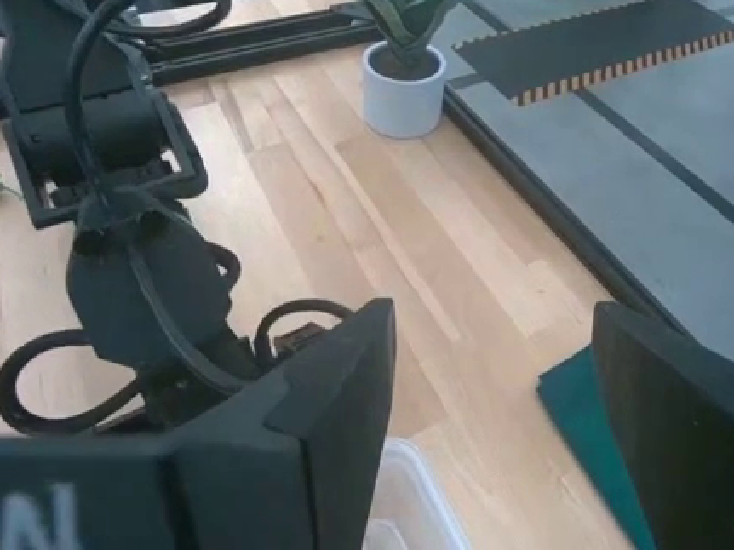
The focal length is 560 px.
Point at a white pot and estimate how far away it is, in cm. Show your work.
Location: (402, 104)
Endpoints: (363, 89), (443, 89)
Apparent size = 443 - 363 = 80 px
True size ~ 9.1 cm
Distance from the camera = focal length * true size / apparent size = 560 * 9.1 / 80 = 63.7 cm
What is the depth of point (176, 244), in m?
0.25
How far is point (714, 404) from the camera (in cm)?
6.7
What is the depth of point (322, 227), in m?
0.55
